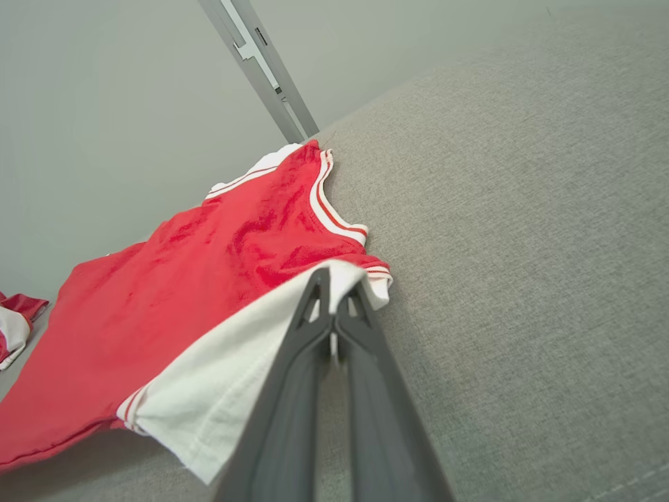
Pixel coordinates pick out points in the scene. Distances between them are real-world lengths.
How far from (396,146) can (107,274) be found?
1.287 ft

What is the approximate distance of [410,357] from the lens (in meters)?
0.185

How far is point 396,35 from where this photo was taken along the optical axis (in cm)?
69.6

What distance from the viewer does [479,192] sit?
0.234 meters

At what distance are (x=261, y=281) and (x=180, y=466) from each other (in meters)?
0.126

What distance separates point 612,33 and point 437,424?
373 millimetres

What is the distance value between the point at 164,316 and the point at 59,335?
18.7 cm

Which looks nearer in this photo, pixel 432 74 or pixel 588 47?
pixel 588 47

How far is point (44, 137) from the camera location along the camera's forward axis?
709mm

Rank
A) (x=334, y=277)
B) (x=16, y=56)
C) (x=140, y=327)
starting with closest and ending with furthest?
(x=334, y=277) < (x=140, y=327) < (x=16, y=56)

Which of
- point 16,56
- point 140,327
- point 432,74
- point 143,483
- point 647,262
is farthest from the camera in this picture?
point 16,56

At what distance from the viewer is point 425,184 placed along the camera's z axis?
265 mm

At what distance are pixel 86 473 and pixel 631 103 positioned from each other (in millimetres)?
454

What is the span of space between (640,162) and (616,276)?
0.080 metres

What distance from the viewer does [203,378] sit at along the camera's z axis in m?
0.127

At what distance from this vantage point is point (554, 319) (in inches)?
6.53

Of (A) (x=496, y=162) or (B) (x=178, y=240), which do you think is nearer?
(A) (x=496, y=162)

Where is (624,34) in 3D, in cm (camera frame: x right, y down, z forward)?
(25.4, -18.9, 29.6)

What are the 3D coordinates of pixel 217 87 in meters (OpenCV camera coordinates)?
(-0.246, -0.346, 0.715)

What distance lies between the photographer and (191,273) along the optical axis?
324 mm

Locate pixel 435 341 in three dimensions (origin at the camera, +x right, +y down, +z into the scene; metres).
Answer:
(0.054, 0.048, 0.184)

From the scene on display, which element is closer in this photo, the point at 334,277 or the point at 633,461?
the point at 334,277

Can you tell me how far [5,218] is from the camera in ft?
2.599
